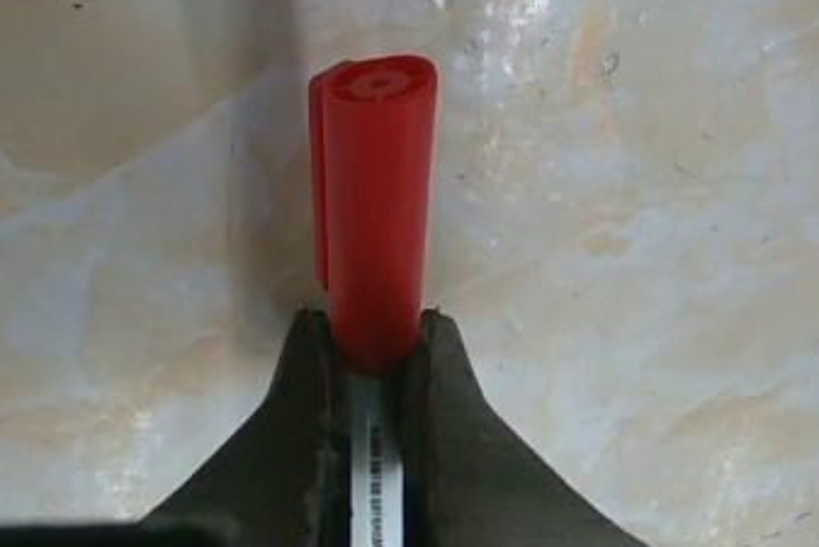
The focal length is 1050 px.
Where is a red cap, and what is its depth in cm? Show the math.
Pixel: (370, 93)
Edges: (314, 215), (426, 215)
Size in pixels = 426 - 314 = 112 px
Physical size ≈ 1.2 cm
Depth = focal length * physical size / size in pixels = 1050 * 1.2 / 112 = 11.2 cm
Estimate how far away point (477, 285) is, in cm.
15.6
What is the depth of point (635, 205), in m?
0.15
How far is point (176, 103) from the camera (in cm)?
13.0
